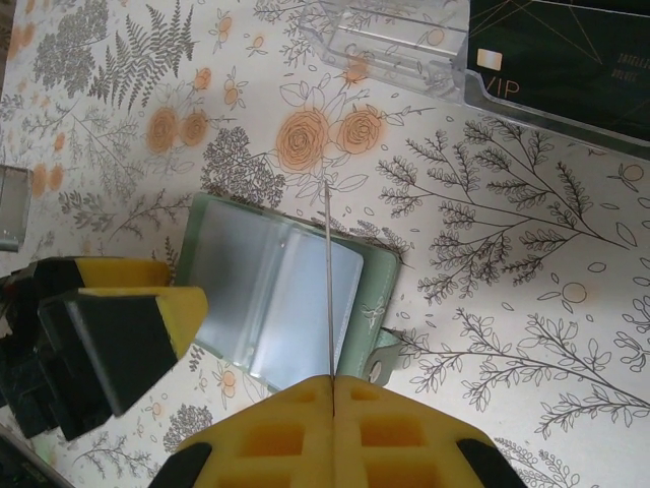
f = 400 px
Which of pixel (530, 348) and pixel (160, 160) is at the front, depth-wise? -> Pixel (530, 348)
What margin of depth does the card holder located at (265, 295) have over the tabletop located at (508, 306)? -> About 2.8 inches
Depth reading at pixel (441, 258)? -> About 7.9 inches
